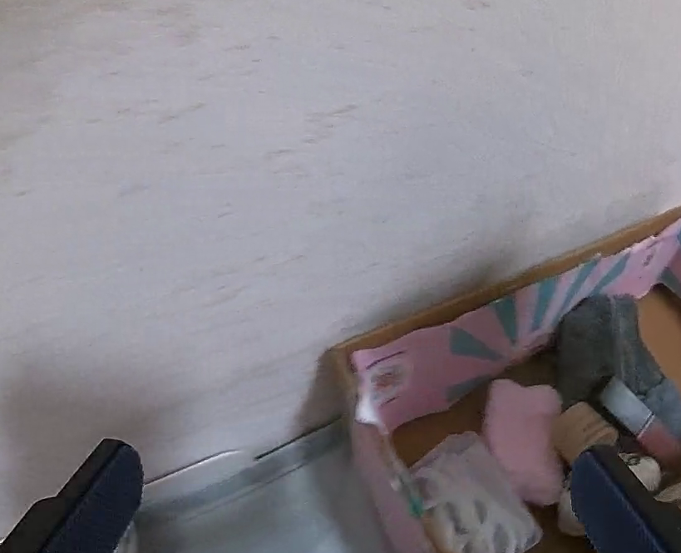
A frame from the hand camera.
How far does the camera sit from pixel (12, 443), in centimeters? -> 20.7 cm
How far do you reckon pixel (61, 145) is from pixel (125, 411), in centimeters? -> 14.2 cm
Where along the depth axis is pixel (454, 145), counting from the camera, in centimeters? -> 21.3 cm
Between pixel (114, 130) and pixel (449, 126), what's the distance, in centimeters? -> 13.0 cm
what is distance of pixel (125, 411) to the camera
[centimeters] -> 23.2 cm
